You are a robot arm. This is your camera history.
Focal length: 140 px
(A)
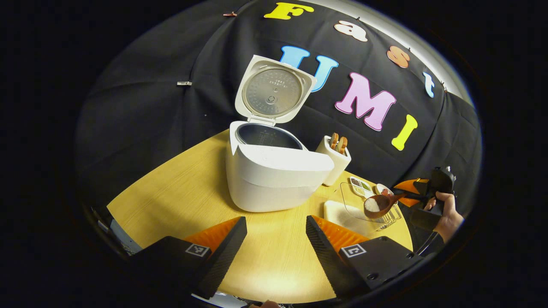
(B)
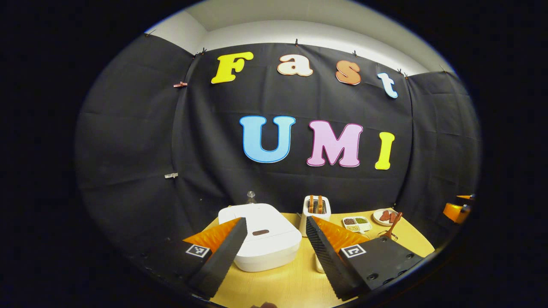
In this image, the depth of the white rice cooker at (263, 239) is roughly 31.3 cm.
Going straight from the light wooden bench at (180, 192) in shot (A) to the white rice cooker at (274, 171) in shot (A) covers 27.3 cm.
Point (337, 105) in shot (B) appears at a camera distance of 70.8 cm.
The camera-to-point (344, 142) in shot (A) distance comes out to 49.5 cm.
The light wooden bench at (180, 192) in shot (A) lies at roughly 29.2 cm from the camera.
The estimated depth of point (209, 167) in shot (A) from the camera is 42.1 cm.
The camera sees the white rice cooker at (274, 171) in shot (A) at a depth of 22.9 cm.
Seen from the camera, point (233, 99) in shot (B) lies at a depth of 77.8 cm.
